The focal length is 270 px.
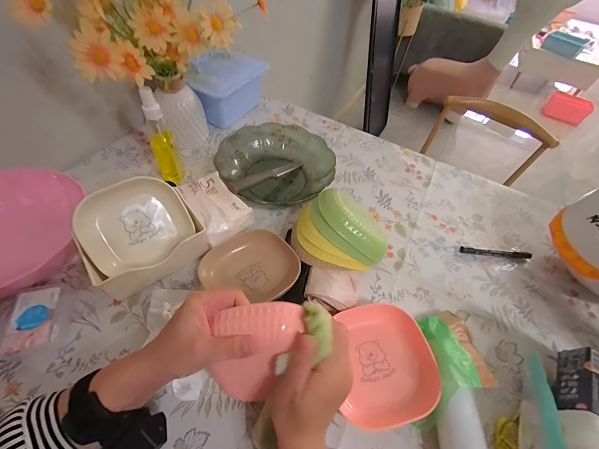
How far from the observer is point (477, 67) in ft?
6.39

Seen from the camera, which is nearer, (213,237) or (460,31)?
(213,237)

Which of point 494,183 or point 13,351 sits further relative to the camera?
point 494,183

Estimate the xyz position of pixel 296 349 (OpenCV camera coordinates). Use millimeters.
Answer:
(-3, 119, 255)

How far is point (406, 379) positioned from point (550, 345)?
260 mm

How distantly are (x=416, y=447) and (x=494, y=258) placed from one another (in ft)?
1.16

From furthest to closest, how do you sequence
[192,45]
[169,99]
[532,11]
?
[532,11], [169,99], [192,45]

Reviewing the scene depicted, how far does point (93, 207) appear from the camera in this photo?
37.9cm

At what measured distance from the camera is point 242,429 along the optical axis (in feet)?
1.08

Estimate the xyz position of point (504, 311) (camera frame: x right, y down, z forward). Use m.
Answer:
(0.345, 0.147, 0.454)

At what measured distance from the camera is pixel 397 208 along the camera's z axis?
572mm

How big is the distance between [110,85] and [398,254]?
2.142 feet

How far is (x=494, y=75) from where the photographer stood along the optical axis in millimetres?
1935

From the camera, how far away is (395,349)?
384 mm

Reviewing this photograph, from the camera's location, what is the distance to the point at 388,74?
5.745 ft

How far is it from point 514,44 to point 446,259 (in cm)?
208.1

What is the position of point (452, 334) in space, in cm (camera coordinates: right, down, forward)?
(21.2, 15.2, 37.2)

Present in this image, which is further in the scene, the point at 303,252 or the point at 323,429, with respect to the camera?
the point at 303,252

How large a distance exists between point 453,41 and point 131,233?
2.62m

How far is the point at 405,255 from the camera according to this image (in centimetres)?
50.3

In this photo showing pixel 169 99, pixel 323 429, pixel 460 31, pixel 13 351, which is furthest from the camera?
pixel 460 31

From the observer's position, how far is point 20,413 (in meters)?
0.26

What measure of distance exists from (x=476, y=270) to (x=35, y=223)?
2.649ft
